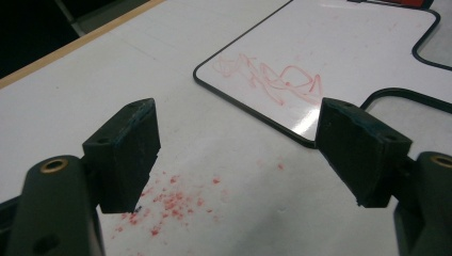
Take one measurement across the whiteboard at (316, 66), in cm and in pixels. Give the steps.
Physical span: about 19.3 cm
Endpoints: (219, 94), (424, 36)
Span in the image = sqrt((424 - 219)^2 + (94 - 36)^2) = 213 px
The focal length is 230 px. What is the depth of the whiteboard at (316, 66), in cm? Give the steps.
Distance = focal length * physical span / span in the image = 230 * 19.3 / 213 = 20.8 cm
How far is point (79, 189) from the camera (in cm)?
6.1
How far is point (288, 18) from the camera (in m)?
0.285
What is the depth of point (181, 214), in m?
0.155
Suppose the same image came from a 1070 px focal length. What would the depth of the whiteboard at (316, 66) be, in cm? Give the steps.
Distance = focal length * physical span / span in the image = 1070 * 19.3 / 213 = 97.0 cm
